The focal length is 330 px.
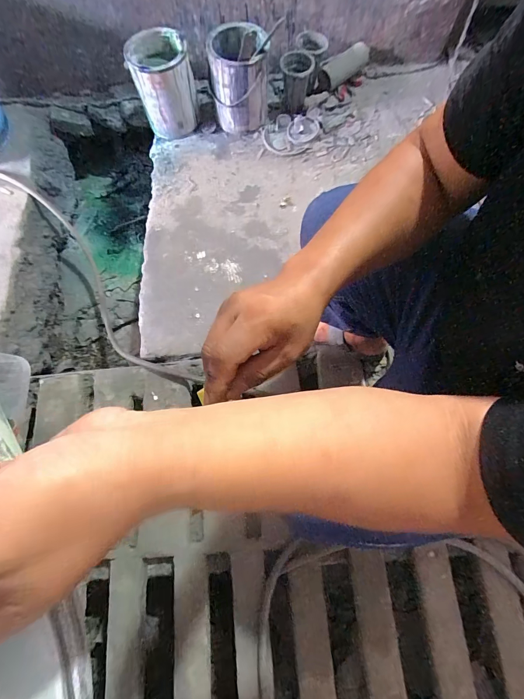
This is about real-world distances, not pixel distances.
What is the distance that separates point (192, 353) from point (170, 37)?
36.82 inches

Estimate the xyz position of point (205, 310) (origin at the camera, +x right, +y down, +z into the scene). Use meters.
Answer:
(-0.148, -0.101, 0.858)

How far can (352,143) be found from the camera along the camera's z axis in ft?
3.36

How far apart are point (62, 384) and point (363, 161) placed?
1057 millimetres

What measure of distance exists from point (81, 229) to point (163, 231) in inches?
18.81

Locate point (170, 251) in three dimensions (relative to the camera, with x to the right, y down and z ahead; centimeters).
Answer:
(-25.2, -27.0, 91.3)

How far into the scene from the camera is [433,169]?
31.8cm

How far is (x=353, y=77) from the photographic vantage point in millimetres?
1085

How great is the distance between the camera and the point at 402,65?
1105mm

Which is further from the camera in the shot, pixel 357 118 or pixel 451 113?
pixel 357 118

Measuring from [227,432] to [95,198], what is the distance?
1460 millimetres

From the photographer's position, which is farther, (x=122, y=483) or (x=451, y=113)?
(x=451, y=113)

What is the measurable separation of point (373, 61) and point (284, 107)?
0.35 meters

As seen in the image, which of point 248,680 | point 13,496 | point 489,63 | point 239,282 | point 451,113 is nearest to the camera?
point 13,496

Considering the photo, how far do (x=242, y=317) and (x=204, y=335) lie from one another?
2.030ft

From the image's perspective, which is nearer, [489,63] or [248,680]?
[489,63]

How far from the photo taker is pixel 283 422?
0.19m

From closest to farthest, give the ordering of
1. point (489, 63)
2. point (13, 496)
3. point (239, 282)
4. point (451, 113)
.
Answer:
point (13, 496) < point (489, 63) < point (451, 113) < point (239, 282)

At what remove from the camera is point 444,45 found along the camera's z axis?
105.3 centimetres

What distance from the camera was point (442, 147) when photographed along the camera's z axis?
1.013ft

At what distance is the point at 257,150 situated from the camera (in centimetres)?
102.8

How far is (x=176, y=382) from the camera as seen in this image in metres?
0.80

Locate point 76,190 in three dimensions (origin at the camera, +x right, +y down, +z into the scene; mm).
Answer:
(-721, -617, 1282)
